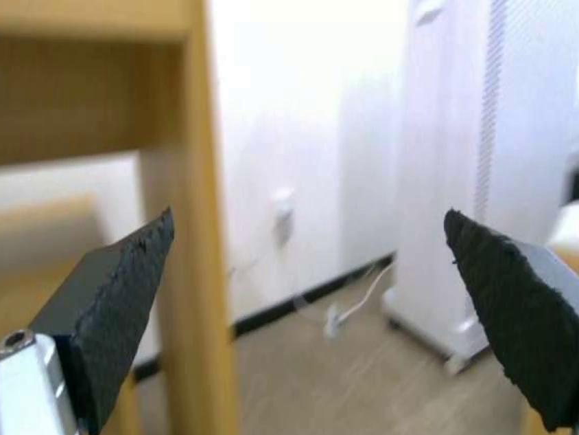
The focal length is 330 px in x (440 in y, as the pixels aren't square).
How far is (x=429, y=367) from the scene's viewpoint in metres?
1.06

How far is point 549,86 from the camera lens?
96.5cm

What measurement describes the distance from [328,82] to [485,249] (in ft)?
4.08

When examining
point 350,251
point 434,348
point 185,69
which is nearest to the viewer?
point 185,69

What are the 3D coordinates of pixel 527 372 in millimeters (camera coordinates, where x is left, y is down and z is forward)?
(-64, 31, 88)

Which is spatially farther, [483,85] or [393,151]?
[393,151]

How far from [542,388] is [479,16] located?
935 millimetres

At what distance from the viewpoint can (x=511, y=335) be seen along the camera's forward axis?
0.09 metres

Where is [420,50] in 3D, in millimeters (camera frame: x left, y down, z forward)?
(-379, -363, 968)

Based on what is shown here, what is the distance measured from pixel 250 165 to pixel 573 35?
3.337 feet

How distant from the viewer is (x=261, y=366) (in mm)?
1107

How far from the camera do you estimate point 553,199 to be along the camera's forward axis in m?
1.08

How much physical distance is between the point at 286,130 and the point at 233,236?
1.128 ft

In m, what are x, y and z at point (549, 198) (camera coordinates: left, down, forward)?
(-0.830, -0.044, 1.068)

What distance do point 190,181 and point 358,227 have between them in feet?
3.86

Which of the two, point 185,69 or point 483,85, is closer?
point 185,69

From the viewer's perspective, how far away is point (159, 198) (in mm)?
494

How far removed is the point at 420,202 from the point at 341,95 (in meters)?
0.48

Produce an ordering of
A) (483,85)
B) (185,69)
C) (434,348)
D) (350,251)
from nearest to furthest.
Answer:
1. (185,69)
2. (483,85)
3. (434,348)
4. (350,251)

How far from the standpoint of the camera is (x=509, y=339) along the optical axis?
9.5 cm

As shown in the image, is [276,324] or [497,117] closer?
[497,117]

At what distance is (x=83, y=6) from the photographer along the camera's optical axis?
274 mm

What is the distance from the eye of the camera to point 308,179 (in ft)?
4.26
